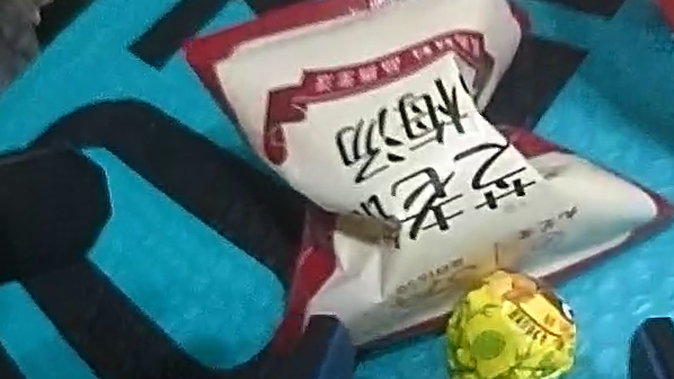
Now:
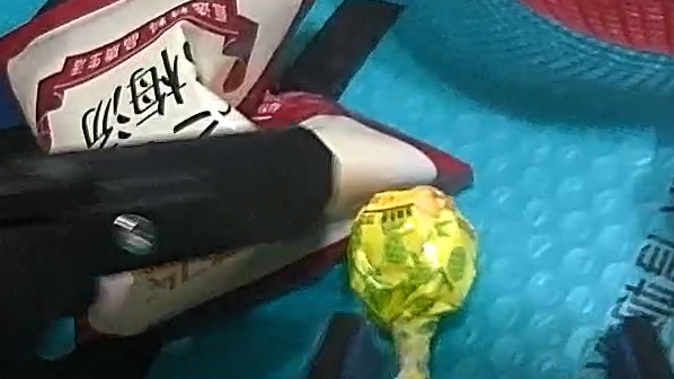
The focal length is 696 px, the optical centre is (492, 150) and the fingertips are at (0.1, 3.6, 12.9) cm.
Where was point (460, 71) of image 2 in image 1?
[649, 117]
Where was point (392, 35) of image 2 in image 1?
[580, 76]
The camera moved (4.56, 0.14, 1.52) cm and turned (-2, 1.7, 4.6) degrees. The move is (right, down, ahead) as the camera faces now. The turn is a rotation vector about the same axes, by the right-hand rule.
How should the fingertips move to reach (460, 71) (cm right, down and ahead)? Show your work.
Same point in image 1: (649, 117)
Lens distortion: small
Without the rotation = (649, 117) rotated by (2, -1.7, -4.6) degrees = (624, 81)
Disparity in x = 624 − 460 = 164 px
Pixels from centre = 624 − 492 = 132 px
Depth = (focal length × move right − pixels from centre × move ahead) / disparity = (696 × 4.56 − 132 × 1.52) / 164 = (3173.76 − 200.64) / 164 = 2973.12 / 164 = 18.1 cm
Right of the camera = (x − centre x) × depth / focal length = (460 − 492) × 18.1 / 696 = -0.8 cm
Down from the camera = (y − centre y) × depth / focal length = (71 − 150) × 18.1 / 696 = -2.1 cm
From the fingertips = (right, down, depth) − fingertips = (-0.8, -2.1, 18.1) − (0.1, 3.6, 12.9) = (-0.9, -5.7, 5.2) cm
Between the fingers? no
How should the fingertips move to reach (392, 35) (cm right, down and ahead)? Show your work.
Same point in image 1: (580, 76)
Lens distortion: small
Without the rotation = (580, 76) rotated by (2, -1.7, -4.6) degrees = (552, 46)
Disparity in x = 552 − 392 = 160 px
Pixels from centre = 552 − 492 = 60 px
Depth = (focal length × move right − pixels from centre × move ahead) / disparity = (696 × 4.56 − 60 × 1.52) / 160 = (3173.76 − 91.2) / 160 = 3082.56 / 160 = 19.3 cm
Right of the camera = (x − centre x) × depth / focal length = (392 − 492) × 19.3 / 696 = -2.8 cm
Down from the camera = (y − centre y) × depth / focal length = (35 − 150) × 19.3 / 696 = -3.2 cm
From the fingertips = (right, down, depth) − fingertips = (-2.8, -3.2, 19.3) − (0.1, 3.6, 12.9) = (-2.9, -6.8, 6.4) cm
Between the fingers? no
